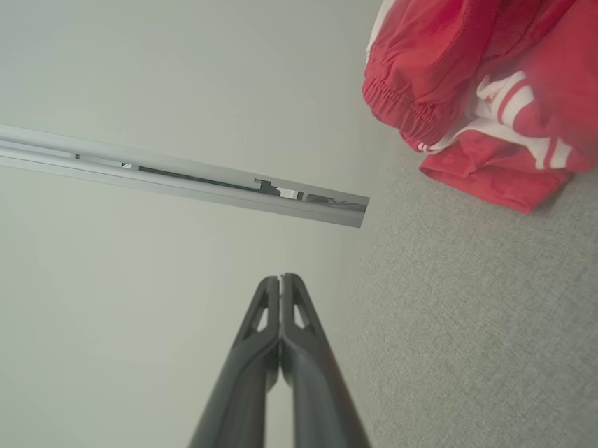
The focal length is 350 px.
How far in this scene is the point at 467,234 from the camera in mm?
222

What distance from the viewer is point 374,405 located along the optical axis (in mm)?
291

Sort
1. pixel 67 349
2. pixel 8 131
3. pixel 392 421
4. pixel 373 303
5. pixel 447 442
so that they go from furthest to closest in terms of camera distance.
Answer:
pixel 67 349
pixel 8 131
pixel 373 303
pixel 392 421
pixel 447 442

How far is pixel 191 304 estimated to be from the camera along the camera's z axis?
0.764m

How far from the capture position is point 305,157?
0.689 m

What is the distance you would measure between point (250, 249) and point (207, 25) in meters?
0.432

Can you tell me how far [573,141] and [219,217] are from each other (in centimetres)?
63.4

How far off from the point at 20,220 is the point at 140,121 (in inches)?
12.31

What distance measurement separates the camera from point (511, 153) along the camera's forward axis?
18.4 cm

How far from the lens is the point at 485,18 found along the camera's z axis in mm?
176

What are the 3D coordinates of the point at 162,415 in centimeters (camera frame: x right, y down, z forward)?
(-34.9, 48.9, 85.1)

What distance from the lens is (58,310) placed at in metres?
0.716

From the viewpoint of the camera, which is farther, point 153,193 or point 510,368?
point 153,193

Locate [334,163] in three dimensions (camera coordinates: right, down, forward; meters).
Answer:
(0.069, -0.121, 0.700)

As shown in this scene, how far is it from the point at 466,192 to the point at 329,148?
18.86 inches

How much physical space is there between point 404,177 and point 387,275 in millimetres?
91

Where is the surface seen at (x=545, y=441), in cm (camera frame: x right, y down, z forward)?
(10.5, 9.3, 14.9)

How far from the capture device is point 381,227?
35.5cm

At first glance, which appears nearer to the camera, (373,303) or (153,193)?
(373,303)

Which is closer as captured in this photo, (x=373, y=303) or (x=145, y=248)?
(x=373, y=303)

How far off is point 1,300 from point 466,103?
2.980ft

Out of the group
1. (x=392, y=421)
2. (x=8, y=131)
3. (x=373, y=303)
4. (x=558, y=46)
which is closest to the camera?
(x=558, y=46)

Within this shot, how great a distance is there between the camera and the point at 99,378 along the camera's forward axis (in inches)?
31.19
